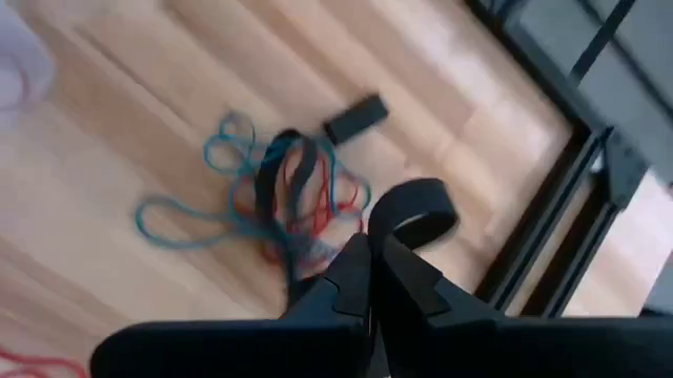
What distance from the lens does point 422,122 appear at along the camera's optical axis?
0.288 m

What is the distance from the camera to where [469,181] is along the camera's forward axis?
0.300 metres

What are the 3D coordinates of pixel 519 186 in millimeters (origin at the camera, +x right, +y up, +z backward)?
(164, 5, -316)

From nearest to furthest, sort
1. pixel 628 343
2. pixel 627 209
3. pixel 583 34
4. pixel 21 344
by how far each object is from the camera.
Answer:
pixel 628 343, pixel 21 344, pixel 627 209, pixel 583 34

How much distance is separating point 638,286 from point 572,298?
9.7 cm

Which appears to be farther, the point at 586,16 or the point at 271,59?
the point at 586,16

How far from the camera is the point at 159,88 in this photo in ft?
0.754

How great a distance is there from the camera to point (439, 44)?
29.4 centimetres

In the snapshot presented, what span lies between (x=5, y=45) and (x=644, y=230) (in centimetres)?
55.3

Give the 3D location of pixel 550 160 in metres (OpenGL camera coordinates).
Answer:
(0.200, 0.030, -0.327)

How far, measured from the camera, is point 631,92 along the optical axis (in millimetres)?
1592

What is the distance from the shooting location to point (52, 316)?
0.209 m

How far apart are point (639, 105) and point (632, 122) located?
98 mm

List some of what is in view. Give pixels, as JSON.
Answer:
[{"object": "black band", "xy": [413, 213]}]

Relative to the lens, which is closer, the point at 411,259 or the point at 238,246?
the point at 411,259

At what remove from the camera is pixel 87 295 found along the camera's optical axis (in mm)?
215

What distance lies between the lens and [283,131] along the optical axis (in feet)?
0.831

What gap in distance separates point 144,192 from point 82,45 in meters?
0.101
